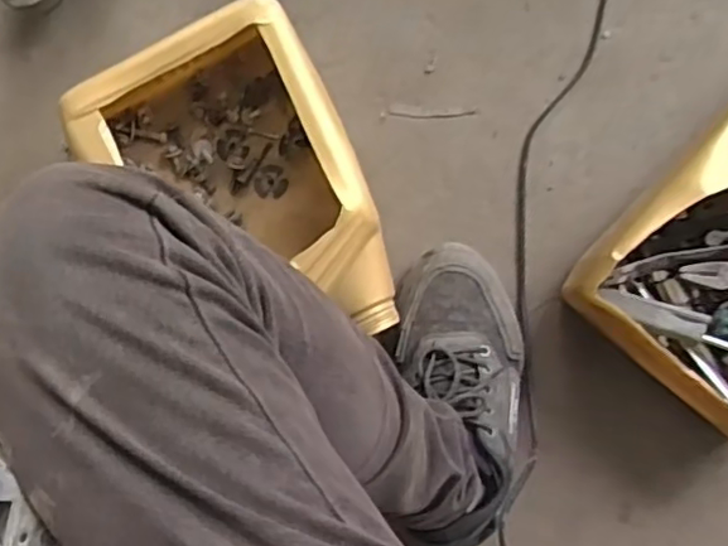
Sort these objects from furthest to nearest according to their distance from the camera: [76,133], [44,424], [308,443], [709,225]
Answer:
[709,225], [76,133], [308,443], [44,424]

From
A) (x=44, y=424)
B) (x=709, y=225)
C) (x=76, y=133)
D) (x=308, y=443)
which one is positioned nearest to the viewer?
(x=44, y=424)

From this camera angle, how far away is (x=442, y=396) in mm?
576

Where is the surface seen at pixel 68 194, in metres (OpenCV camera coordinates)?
(-0.116, -0.030, 0.269)

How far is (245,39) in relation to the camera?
66.8 centimetres

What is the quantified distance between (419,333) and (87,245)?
1.297 ft

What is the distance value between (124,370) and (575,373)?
0.51 meters

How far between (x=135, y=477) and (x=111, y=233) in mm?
94

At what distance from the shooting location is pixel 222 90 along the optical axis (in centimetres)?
66.7

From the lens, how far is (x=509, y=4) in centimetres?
68.0

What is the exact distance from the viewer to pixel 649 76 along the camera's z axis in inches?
26.58

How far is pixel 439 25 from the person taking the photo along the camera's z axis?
676 mm

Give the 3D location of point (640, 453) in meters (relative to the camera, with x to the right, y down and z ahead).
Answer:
(0.239, 0.164, 0.660)

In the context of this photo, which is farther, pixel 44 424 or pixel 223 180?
pixel 223 180

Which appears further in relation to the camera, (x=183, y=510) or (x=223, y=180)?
(x=223, y=180)

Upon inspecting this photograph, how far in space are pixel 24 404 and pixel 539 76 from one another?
552mm

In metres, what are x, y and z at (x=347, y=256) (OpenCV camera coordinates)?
(-0.018, -0.010, 0.586)

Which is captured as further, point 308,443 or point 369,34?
point 369,34

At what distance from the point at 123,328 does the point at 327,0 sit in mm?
509

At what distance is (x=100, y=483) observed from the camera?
24.4 centimetres

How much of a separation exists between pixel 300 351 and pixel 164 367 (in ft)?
0.27

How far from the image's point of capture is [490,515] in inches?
23.07

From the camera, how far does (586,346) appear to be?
2.177ft
